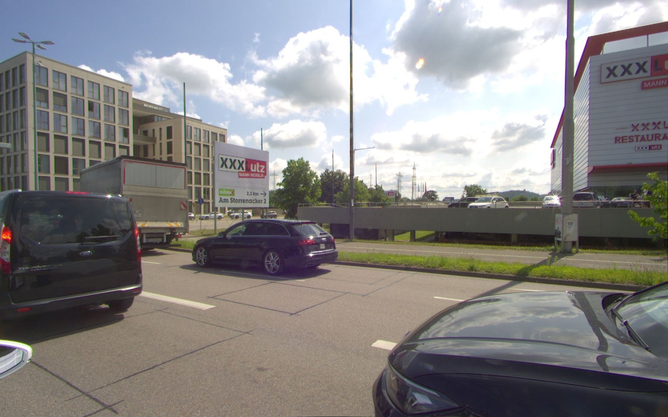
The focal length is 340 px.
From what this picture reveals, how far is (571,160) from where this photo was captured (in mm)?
10525

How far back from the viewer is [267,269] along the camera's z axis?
8814mm

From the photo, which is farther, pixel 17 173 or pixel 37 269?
pixel 17 173

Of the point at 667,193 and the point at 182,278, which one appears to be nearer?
the point at 182,278

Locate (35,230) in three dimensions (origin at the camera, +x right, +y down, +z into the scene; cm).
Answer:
(-385, 19, 440)

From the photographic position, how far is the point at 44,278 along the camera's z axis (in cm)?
421

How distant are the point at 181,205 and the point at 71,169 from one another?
204 feet

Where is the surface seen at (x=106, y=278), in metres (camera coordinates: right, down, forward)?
(-3.18, 0.85, 4.77)

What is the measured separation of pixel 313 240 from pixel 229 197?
16283mm

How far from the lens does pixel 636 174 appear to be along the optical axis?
55173mm

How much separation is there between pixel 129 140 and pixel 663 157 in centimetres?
9559

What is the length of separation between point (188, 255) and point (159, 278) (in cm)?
557

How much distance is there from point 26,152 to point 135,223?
7072cm

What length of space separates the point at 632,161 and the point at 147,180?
7016 centimetres

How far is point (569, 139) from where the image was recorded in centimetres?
1140

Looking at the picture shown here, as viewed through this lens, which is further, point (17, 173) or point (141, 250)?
point (17, 173)

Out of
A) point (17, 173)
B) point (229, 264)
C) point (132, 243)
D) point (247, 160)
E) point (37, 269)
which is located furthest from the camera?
point (17, 173)

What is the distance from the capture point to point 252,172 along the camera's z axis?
2523cm

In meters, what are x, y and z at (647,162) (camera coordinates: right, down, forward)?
(50.03, -8.11, 54.48)

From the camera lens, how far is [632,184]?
55.4 m

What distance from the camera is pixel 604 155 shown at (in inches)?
2252

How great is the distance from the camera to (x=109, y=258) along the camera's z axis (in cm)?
484

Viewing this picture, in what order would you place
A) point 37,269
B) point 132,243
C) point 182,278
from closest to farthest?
point 37,269
point 132,243
point 182,278
